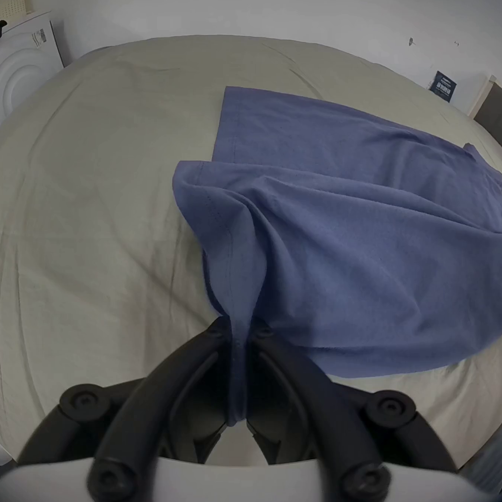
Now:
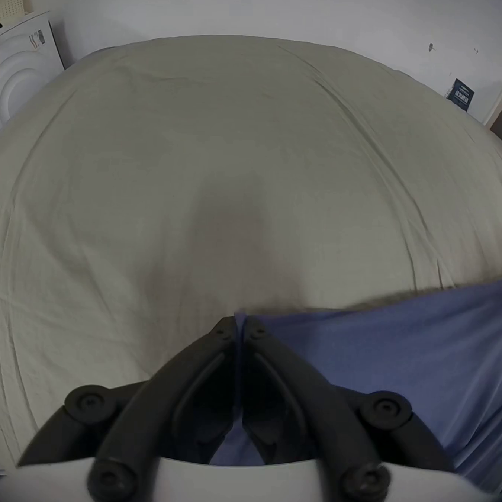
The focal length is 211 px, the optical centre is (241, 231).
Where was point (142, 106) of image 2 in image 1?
[146, 88]
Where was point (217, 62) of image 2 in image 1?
[208, 56]
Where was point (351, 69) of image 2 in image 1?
[329, 61]
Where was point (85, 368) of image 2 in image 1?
[87, 271]
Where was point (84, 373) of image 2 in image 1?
[86, 275]
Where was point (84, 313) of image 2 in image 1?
[94, 225]
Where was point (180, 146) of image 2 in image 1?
[179, 112]
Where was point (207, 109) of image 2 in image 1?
[200, 89]
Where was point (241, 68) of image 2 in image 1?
[229, 60]
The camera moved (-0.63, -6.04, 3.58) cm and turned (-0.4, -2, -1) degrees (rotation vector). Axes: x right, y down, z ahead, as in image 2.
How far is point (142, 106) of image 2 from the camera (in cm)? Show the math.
Match in image 1: (146, 88)
Lens distortion: too large to triangulate
Estimated depth ≈ 21.2 cm
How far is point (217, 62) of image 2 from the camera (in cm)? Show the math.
Match in image 1: (208, 56)
Lens distortion: too large to triangulate
Estimated depth ≈ 29.2 cm
